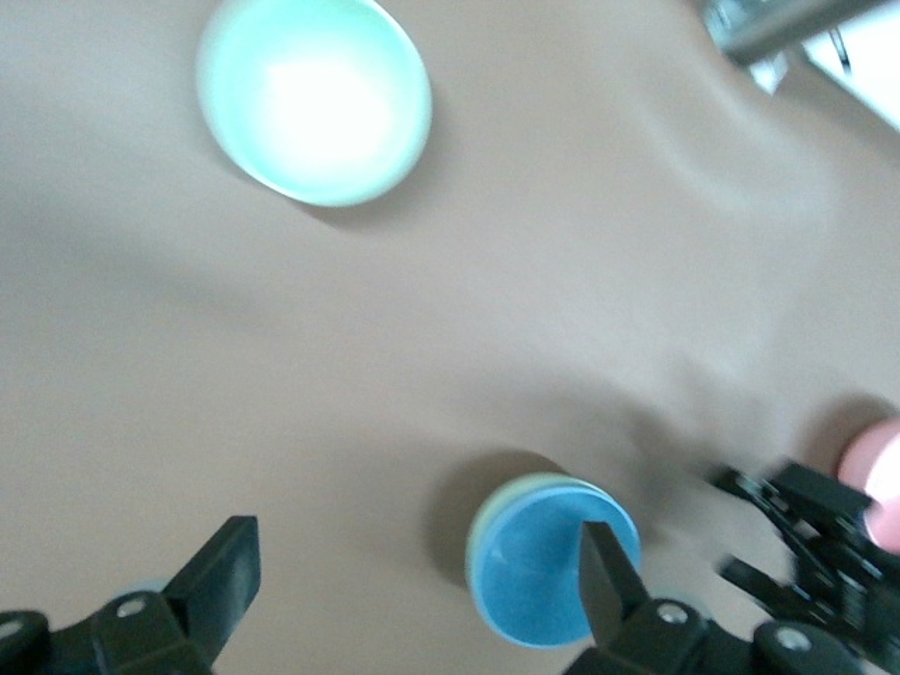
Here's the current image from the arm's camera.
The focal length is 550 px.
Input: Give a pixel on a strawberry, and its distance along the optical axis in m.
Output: not in frame
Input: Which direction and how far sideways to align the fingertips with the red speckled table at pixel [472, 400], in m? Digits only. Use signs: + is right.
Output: no red speckled table in view
Input: Find the green bowl. Give the pixel, then the depth in m.
Output: [481, 532], 0.401 m
